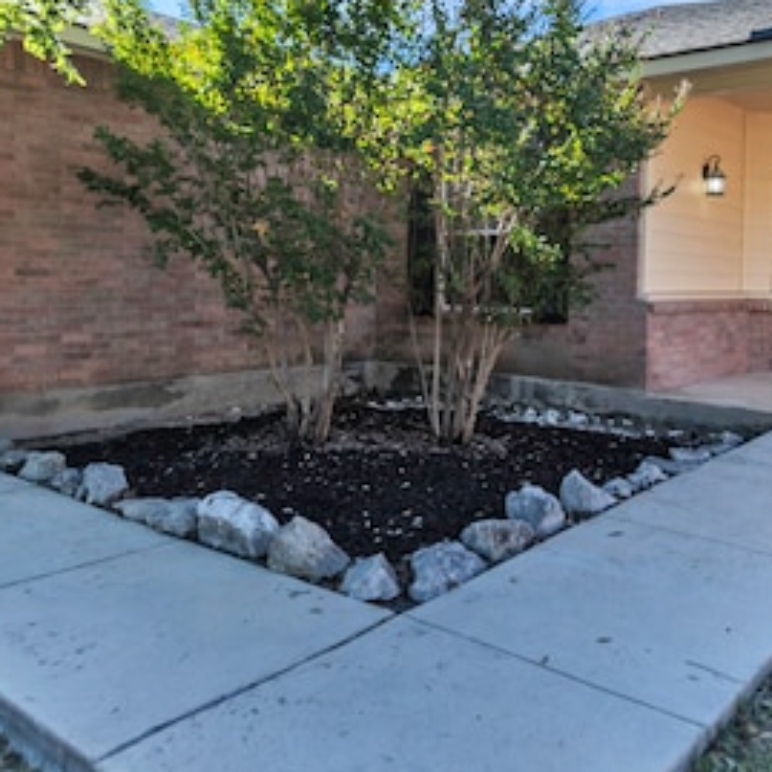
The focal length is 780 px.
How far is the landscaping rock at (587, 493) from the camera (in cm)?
456.6
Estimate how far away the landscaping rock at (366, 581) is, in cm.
338.5
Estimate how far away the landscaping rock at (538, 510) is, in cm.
427.3
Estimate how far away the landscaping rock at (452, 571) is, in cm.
351.7
